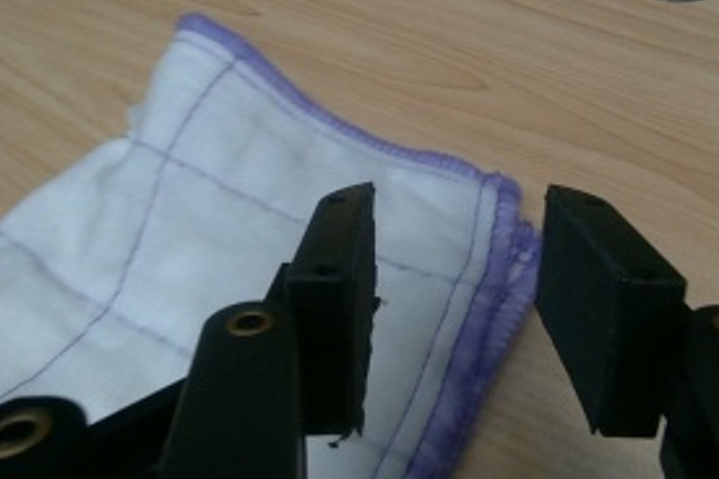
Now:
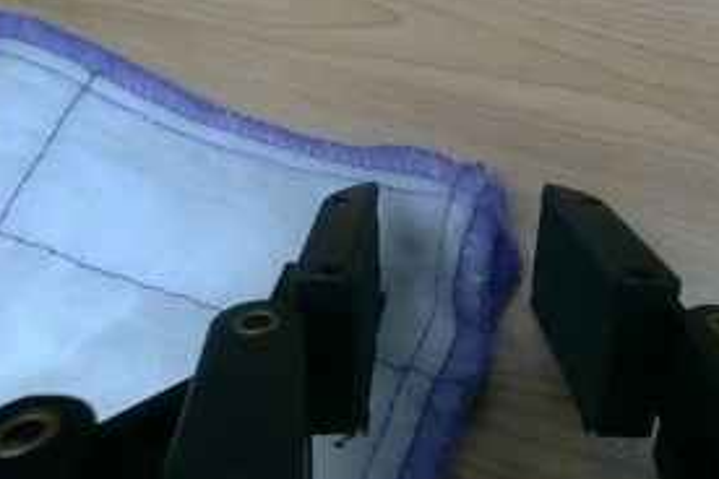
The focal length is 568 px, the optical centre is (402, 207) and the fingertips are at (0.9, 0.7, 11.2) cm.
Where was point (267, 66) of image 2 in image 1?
[387, 105]
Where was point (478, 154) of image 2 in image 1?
[514, 176]
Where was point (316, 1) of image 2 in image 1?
[426, 65]
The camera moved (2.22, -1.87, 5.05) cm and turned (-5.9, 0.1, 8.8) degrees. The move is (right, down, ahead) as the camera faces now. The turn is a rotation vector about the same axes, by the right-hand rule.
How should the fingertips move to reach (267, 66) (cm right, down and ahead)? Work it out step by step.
In image 1: (387, 105)
Lens distortion: small
With the camera's turn undone = (387, 105) rotated by (5.9, -0.1, -8.8) degrees = (365, 47)
Disparity in x = 365 - 267 = 98 px
Pixels from centre = 365 - 402 = -37 px
Depth = (focal length * move right - pixels from centre * move ahead) / disparity = (568 * 2.22 - (-37) * 5.05) / 98 = (1260.96 - (-186.85)) / 98 = 1447.81 / 98 = 14.8 cm
Right of the camera = (x - centre x) * depth / focal length = (267 - 402) * 14.8 / 568 = -3.5 cm
Down from the camera = (y - centre y) * depth / focal length = (66 - 207) * 14.8 / 568 = -3.7 cm
Offset = (right, down, depth) - fingertips = (-3.5, -3.7, 14.8) - (0.9, 0.7, 11.2) = (-4.4, -4.4, 3.6) cm
Would closing now pinch that exact spot? no
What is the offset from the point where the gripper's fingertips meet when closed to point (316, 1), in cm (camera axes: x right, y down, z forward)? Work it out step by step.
In image 1: (426, 65)
Lens distortion: small
With the camera's turn undone = (426, 65) rotated by (5.9, -0.1, -8.8) degrees = (398, -1)
Disparity in x = 398 - 316 = 82 px
Pixels from centre = 398 - 402 = -4 px
Depth = (focal length * move right - pixels from centre * move ahead) / disparity = (568 * 2.22 - (-4) * 5.05) / 82 = (1260.96 - (-20.2)) / 82 = 1281.16 / 82 = 15.6 cm
Right of the camera = (x - centre x) * depth / focal length = (316 - 402) * 15.6 / 568 = -2.4 cm
Down from the camera = (y - centre y) * depth / focal length = (1 - 207) * 15.6 / 568 = -5.7 cm
Offset = (right, down, depth) - fingertips = (-2.4, -5.7, 15.6) - (0.9, 0.7, 11.2) = (-3.3, -6.4, 4.4) cm
Would closing now pinch that exact spot? no
